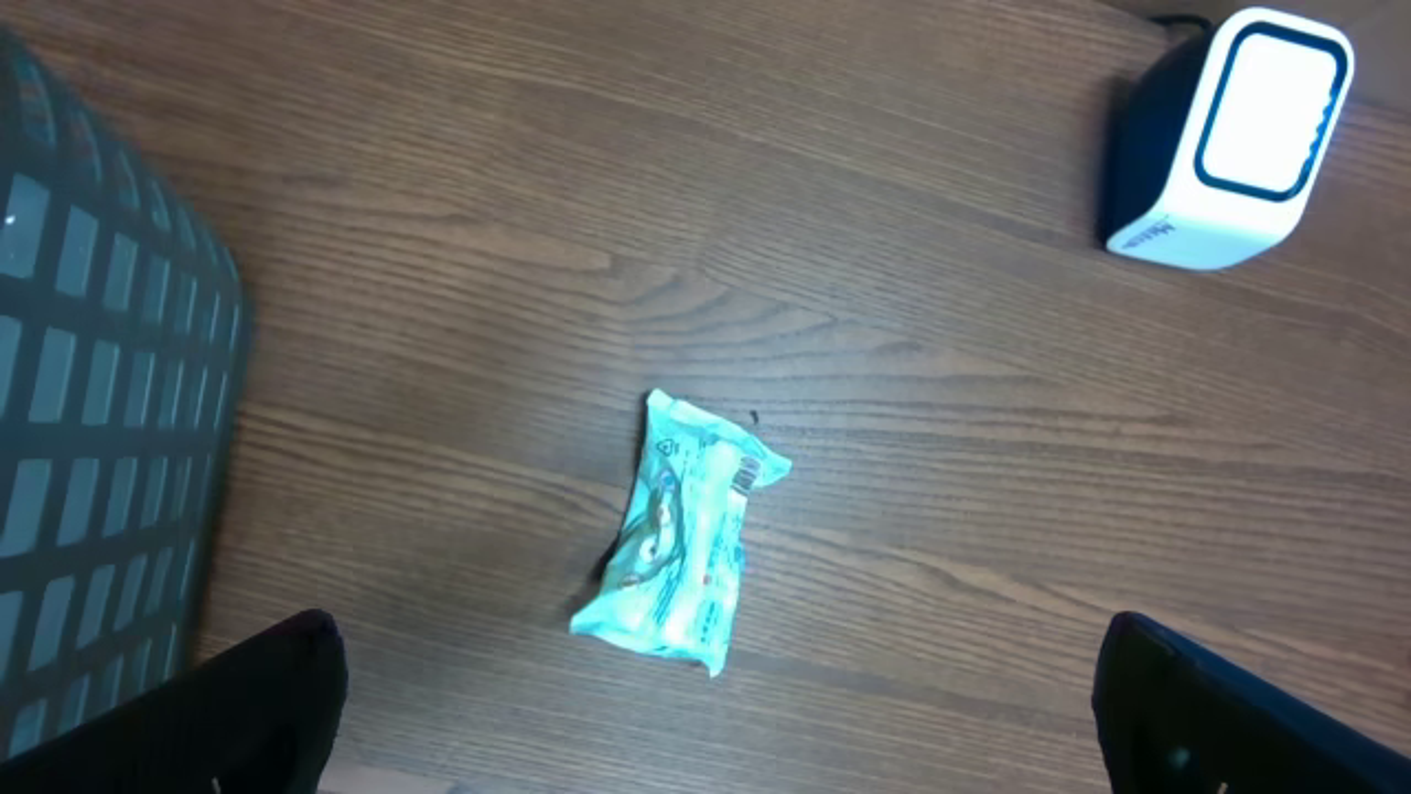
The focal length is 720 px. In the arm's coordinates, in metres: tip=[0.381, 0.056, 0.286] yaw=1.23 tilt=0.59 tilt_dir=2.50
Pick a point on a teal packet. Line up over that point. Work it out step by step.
Teal packet: pixel (658, 614)
Where the gripper would land: (602, 519)
Gap right in the picture ≈ 0.025 m
Gap up in the picture ≈ -0.044 m
Picture right, in the arm's axes = (cos(yaw), sin(yaw)) = (cos(1.23), sin(1.23)) = (0.334, 0.942)
Picture up, in the arm's axes = (-sin(yaw), cos(yaw)) = (-0.942, 0.334)
Move = gap right × picture right + gap up × picture up = 0.025 × (0.334, 0.942) + (-0.044) × (-0.942, 0.334) = (0.050, 0.009) m
New position = tip + move = (0.381, 0.056) + (0.050, 0.009) = (0.431, 0.065) m
Distance to move = √(0.050² + 0.009²) = 0.051 m
Lined up before moving (within 0.02 m)? 0.051 ≥ 0.02, so no
